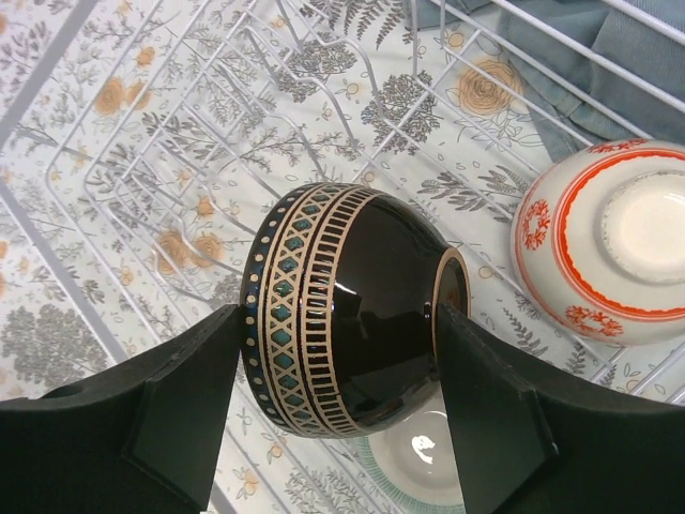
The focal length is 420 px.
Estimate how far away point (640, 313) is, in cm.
19.4
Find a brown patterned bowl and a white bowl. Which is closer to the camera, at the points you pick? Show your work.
Brown patterned bowl: pixel (350, 272), depth: about 13.5 cm
White bowl: pixel (597, 229), depth: about 19.0 cm
Compare the depths: 13.5 < 19.0
Answer: brown patterned bowl
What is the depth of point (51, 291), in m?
0.418
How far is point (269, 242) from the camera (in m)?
0.141
